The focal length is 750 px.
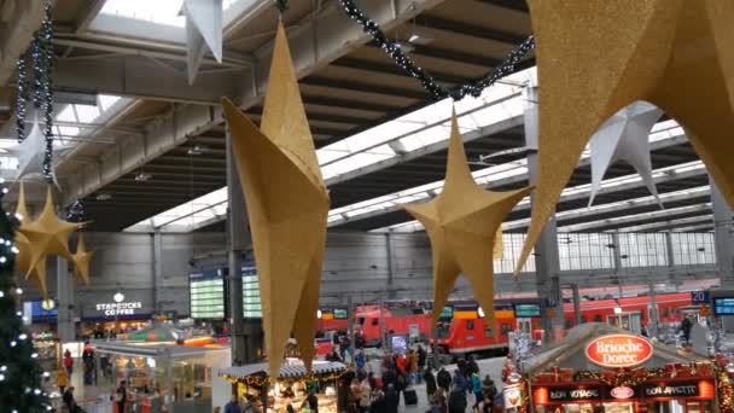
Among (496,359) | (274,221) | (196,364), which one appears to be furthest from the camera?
(496,359)

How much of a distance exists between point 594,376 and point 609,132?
15.2ft

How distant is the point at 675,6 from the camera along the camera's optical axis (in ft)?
8.56

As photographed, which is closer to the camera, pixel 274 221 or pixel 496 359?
pixel 274 221

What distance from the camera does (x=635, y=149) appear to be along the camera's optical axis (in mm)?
13945

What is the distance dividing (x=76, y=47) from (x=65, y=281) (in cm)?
2141

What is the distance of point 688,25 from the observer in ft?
9.00

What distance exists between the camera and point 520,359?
43.9 feet

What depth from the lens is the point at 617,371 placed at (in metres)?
11.7

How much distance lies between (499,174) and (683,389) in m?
21.6

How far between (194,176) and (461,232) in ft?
69.5

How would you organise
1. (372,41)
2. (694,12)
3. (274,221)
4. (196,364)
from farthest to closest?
(196,364)
(372,41)
(274,221)
(694,12)

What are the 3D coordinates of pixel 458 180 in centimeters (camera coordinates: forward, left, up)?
(991, -121, 34)

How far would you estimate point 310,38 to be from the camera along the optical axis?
1538 cm

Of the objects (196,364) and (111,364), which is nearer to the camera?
(196,364)

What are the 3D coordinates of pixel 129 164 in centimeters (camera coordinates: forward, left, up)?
(2530, 801, 141)

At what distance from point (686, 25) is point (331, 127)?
18713 mm

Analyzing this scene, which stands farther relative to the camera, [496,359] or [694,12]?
[496,359]

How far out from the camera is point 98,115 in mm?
22266

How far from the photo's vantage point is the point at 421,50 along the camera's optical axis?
15.4m

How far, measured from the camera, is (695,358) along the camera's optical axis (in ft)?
38.4

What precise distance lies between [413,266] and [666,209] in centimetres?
1706

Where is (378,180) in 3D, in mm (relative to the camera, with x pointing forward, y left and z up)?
(31578, -483, 1094)
